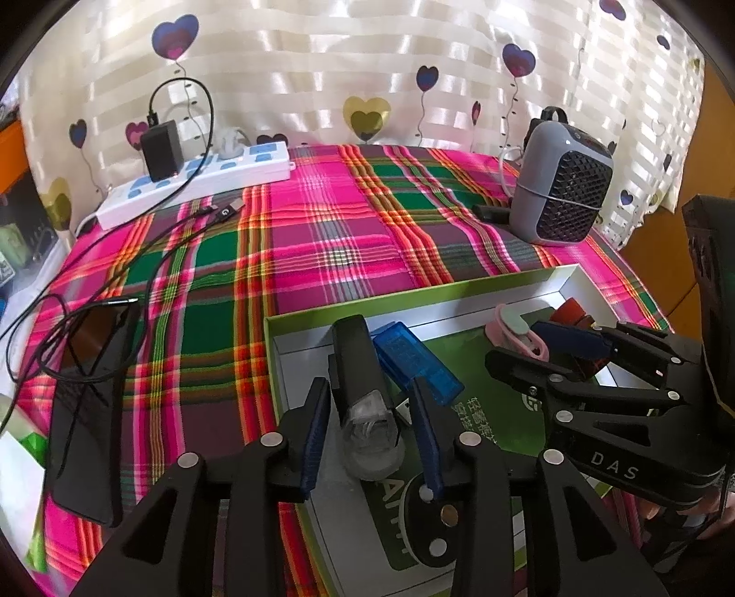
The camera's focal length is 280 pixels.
- How far apart, point to point, are the spot at (270, 470) and the spot at (172, 422) (m)? Digits only.
= 0.098
- How much further from the lens than the spot at (574, 343) is the spot at (508, 293) (m)? Digits only.
= 0.039
- If you stretched a string from the spot at (398, 492) straight to the spot at (253, 305), how long would it be (m)? Digits only.
= 0.140
- What's the depth of the spot at (270, 470) in this frame (m)? Digits only.
= 0.067
- If you measured straight from the spot at (508, 293) to the spot at (574, 343) with a ruler, what would you get (m)? Digits only.
= 0.059
- What's the depth to the spot at (172, 422) (m)? Digits only.
= 0.121
- Depth-wise, the spot at (390, 194) or the spot at (398, 492): which comes first?
= spot at (398, 492)
- Where along the depth axis is the spot at (253, 305), counting from the camera (m)? Digits only.
= 0.174
